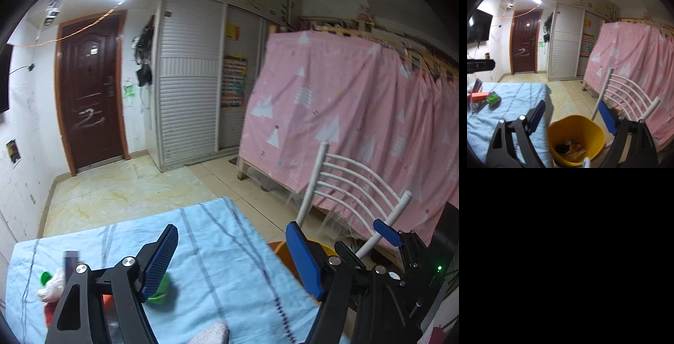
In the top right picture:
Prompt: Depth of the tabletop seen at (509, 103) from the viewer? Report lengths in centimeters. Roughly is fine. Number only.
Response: 20

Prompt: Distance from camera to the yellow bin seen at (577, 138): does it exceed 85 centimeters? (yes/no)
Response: no

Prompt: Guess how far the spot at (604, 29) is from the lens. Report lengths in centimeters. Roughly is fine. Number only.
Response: 122

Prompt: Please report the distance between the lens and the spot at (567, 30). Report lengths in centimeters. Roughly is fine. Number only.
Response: 157

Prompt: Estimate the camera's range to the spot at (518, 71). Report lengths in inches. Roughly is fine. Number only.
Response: 84

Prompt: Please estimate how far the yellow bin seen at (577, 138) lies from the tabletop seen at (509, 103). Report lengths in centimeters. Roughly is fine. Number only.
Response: 43

